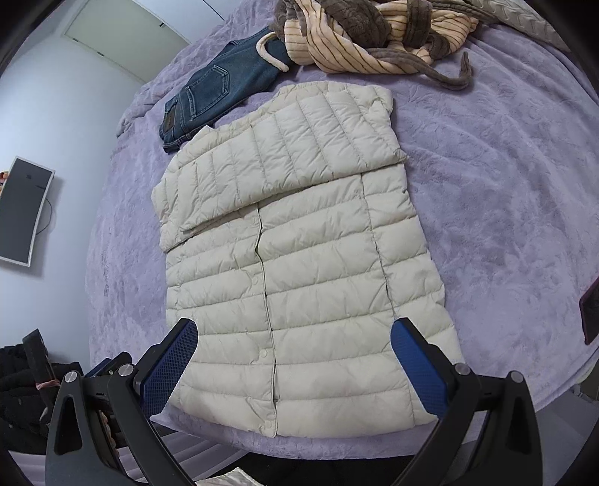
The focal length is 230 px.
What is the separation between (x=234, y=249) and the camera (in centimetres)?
30.9

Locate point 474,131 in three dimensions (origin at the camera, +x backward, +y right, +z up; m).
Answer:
(-0.218, 0.257, 0.177)

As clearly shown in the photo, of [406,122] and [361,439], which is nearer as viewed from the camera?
[361,439]

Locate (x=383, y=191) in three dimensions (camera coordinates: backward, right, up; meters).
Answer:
(-0.236, 0.099, 0.070)

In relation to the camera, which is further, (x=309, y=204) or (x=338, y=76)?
(x=338, y=76)

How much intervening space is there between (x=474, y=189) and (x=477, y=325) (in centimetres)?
16.1

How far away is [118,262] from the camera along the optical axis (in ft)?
1.728

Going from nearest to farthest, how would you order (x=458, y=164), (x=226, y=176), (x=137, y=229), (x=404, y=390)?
(x=404, y=390)
(x=458, y=164)
(x=226, y=176)
(x=137, y=229)

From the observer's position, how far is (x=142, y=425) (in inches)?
1.60

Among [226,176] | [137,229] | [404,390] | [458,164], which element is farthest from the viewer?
[137,229]

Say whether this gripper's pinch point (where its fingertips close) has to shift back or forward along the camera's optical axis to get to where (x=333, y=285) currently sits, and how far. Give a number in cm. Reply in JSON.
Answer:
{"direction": "forward", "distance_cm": 10.8}

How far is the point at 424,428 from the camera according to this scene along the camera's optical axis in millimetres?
171

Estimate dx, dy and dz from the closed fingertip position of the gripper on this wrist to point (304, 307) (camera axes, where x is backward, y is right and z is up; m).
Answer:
(-0.117, 0.010, -0.020)

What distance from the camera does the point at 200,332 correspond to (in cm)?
30.0

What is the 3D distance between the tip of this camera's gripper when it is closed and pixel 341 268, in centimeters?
11.9

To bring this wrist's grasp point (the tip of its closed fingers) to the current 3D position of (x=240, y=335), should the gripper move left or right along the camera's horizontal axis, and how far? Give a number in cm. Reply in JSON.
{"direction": "left", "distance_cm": 6.7}

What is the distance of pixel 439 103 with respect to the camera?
0.807 feet

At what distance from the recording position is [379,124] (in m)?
0.253

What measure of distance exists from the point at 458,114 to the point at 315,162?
0.797ft

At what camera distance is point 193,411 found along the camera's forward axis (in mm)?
257

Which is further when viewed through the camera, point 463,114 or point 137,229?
point 137,229

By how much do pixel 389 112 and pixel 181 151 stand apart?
41.5 cm

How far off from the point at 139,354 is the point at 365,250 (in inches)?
20.77

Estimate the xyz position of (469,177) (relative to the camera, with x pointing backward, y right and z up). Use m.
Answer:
(-0.216, 0.219, 0.097)

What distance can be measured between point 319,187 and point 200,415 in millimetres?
349

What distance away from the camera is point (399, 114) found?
272 millimetres
